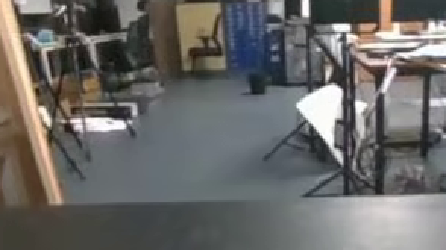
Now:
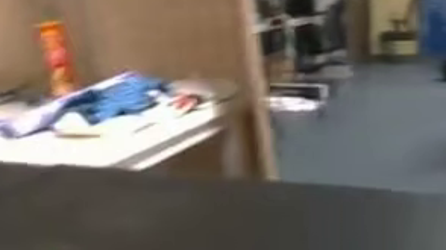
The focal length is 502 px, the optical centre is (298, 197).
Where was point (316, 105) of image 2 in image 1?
[126, 124]
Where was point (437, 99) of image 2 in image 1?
[245, 112]
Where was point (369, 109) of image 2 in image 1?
[180, 125]
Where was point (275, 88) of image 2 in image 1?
[78, 109]
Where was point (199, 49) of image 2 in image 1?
out of view
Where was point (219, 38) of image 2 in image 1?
out of view
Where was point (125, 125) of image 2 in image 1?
out of view
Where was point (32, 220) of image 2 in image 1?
out of view
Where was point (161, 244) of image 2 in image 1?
out of view
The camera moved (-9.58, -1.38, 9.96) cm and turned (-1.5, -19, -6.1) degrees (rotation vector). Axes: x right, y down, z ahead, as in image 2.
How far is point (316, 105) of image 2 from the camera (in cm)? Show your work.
Same point in image 1: (126, 124)
Lens distortion: small
Without the rotation = (126, 124) rotated by (1.5, 19, 6.1) degrees = (307, 106)
Parallax in x = 307 - 316 = -9 px, too small to triangulate
Depth: about 455.8 cm
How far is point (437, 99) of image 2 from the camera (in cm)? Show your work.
Same point in image 1: (245, 112)
Lens distortion: small
Without the rotation = (245, 112) rotated by (1.5, 19, 6.1) degrees = (424, 100)
Parallax in x = 424 - 437 = -13 px
Pixels from centre = 424 - 298 = 126 px
Depth = (focal length * move right - pixels from centre * move ahead) / parallax = (502 * (-9.58) - 126 * 9.96) / (-13) = (-4809.16 - 1254.96) / (-13) = -6064.12 / (-13) = 466.5 cm
